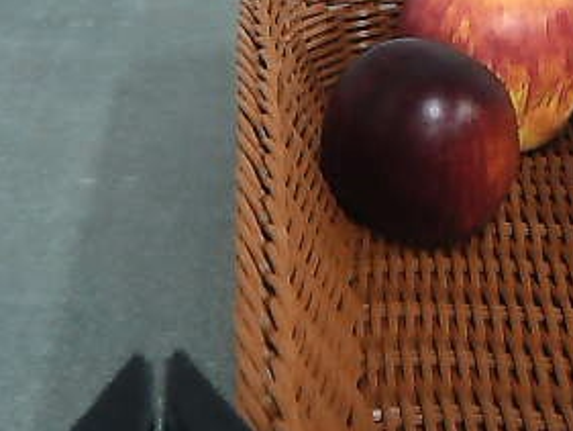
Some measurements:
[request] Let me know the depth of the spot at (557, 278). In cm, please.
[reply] 31.5 centimetres.
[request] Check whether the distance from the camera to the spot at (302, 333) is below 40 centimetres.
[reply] Yes.
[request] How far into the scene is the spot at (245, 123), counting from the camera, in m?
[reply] 0.287 metres.
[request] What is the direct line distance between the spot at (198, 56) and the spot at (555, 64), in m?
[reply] 0.184 metres.
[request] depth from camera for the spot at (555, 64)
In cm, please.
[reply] 33.6 centimetres.
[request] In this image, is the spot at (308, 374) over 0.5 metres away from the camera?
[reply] No.
